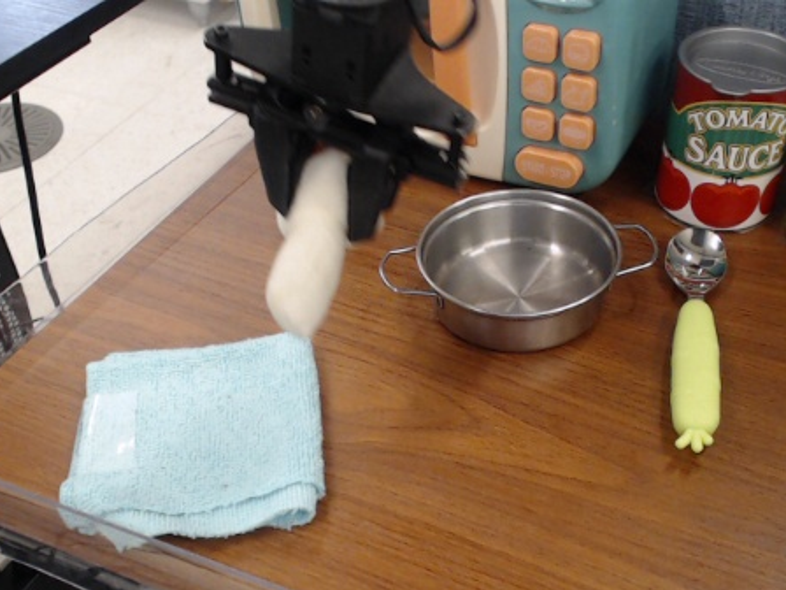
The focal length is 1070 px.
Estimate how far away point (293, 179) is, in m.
0.419
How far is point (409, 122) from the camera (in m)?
0.372
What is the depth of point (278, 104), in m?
0.387
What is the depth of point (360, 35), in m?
0.347
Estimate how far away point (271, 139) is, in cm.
39.3
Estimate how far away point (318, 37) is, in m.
0.354
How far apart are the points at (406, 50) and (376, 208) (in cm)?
5.8
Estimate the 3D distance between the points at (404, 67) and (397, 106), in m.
0.021
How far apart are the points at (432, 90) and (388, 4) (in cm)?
4.8
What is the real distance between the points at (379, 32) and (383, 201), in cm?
6.4
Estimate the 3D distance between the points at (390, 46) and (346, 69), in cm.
2.2
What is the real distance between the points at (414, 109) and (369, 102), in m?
0.016
